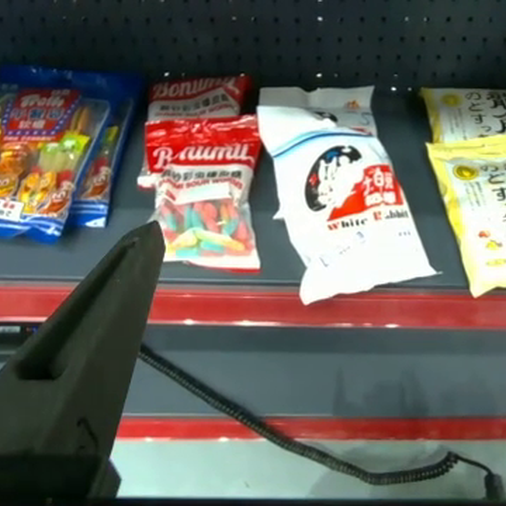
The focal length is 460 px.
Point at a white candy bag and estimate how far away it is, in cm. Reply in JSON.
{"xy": [347, 190], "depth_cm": 45.0}
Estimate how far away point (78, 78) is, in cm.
54.7
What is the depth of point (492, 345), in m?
0.803
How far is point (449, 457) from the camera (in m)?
0.777
